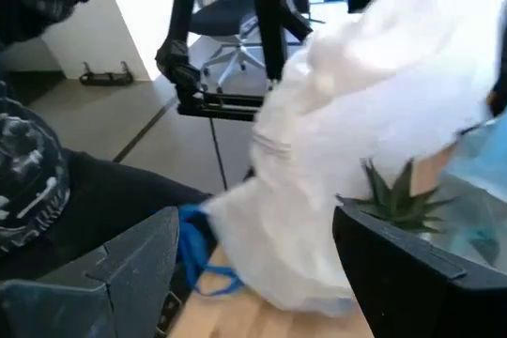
**Question:** Does the end effector have to travel left to line up with the blue strip at x=198, y=253?
(a) No
(b) Yes
**Answer:** b

**Question:** Along the direction of approach, how far does the blue strip at x=198, y=253 lie ahead of the tips?
(a) 19 inches
(b) 11 inches
(c) 53 inches
(d) 32 inches
**Answer:** b

**Question:** in my own camera frame should I move up or down so I'm pointing straight at the blue strip at x=198, y=253
(a) up
(b) down
**Answer:** b

